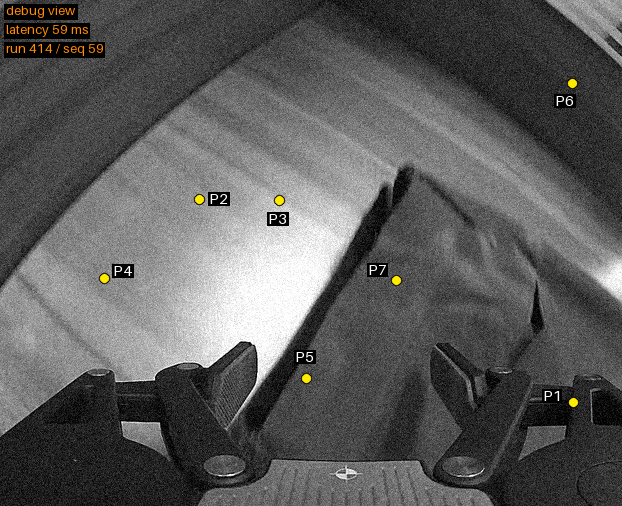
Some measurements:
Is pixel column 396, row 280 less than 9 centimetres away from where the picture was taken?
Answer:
no
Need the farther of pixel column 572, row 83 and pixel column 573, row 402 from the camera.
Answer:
pixel column 572, row 83
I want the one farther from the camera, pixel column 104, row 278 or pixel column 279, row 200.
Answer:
pixel column 279, row 200
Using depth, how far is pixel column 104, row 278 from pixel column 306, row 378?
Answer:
10.4 centimetres
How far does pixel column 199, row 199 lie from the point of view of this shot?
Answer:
20.9 centimetres
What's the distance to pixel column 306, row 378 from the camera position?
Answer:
17.4 centimetres
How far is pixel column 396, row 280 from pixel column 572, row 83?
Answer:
31.5 centimetres
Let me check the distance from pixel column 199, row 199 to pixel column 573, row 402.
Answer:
19.2 centimetres
